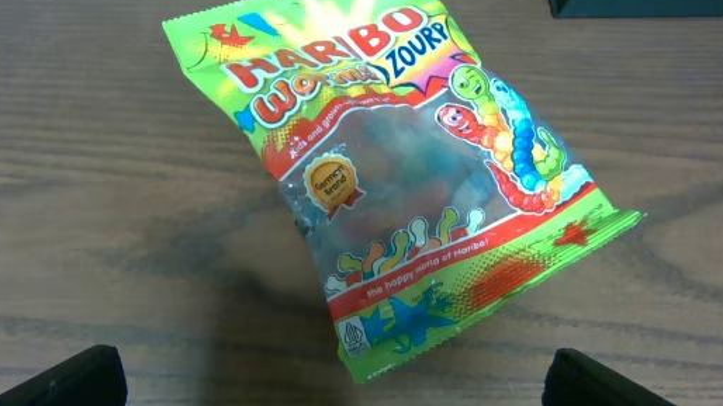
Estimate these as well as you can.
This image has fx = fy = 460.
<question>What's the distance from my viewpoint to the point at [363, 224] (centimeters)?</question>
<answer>17.9</answer>
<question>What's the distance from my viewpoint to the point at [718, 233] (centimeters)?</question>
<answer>22.3</answer>
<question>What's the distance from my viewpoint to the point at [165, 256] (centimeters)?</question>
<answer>20.0</answer>
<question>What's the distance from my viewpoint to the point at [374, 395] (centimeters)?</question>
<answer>18.6</answer>
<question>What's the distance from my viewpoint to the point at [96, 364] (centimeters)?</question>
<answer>8.2</answer>
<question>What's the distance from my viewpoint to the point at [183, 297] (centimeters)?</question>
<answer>19.4</answer>
